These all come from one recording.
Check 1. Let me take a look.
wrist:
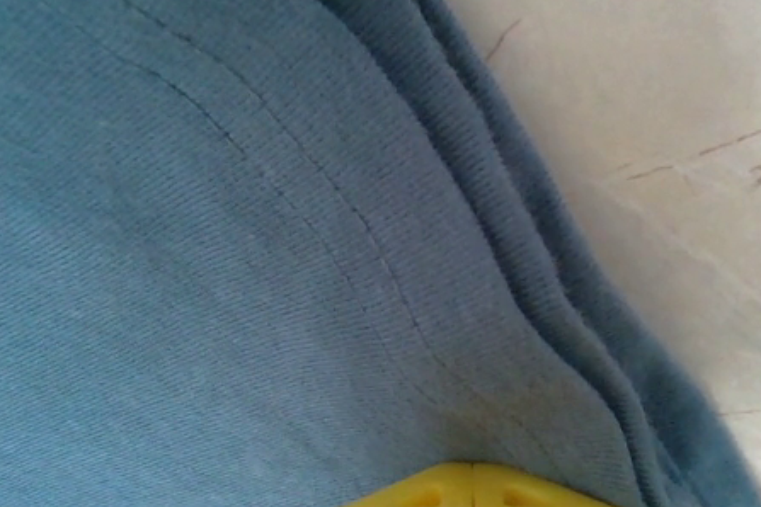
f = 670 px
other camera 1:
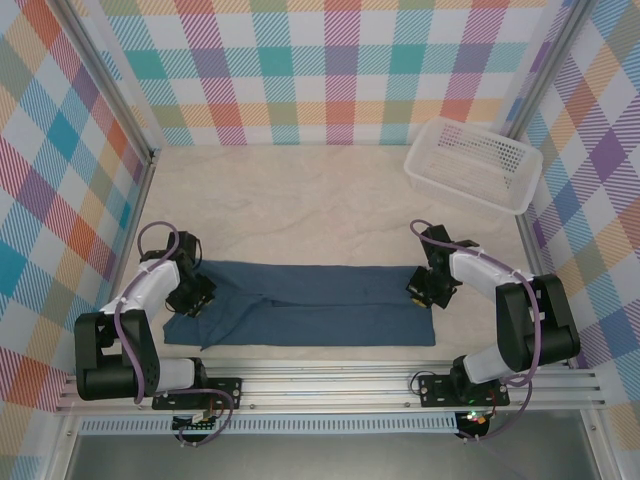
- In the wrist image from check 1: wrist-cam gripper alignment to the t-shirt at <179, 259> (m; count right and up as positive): (-0.033, +0.038)
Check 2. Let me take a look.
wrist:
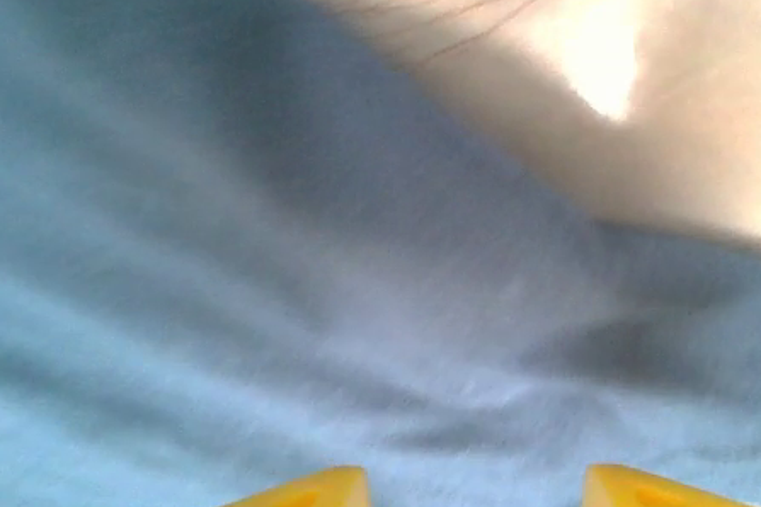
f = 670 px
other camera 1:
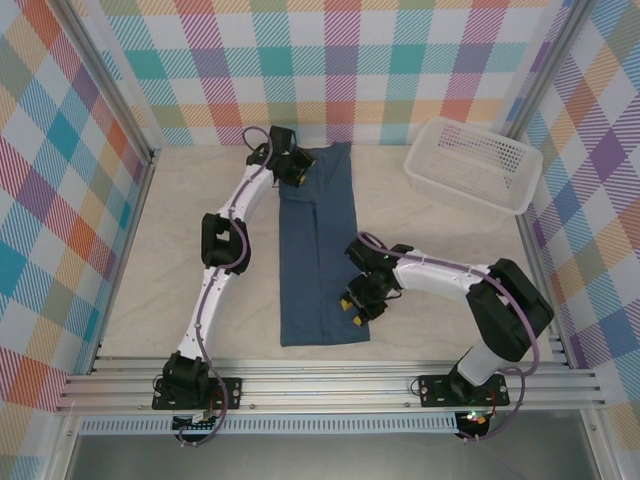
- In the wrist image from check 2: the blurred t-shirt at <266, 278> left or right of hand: left
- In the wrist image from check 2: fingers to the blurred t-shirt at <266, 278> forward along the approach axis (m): 0.020
